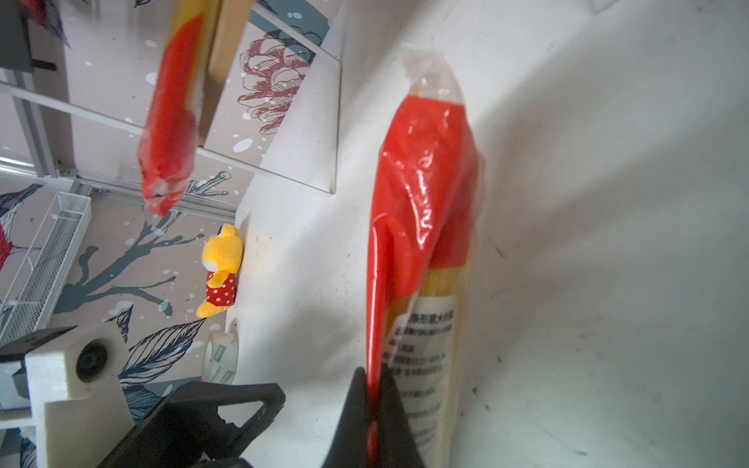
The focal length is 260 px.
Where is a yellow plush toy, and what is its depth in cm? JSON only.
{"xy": [222, 250], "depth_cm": 61.8}
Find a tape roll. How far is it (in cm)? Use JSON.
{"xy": [222, 348], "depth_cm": 54.6}
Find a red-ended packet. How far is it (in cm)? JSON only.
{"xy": [407, 192], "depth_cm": 8.6}
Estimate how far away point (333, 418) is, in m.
0.264
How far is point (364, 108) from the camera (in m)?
0.324
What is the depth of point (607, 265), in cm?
12.2
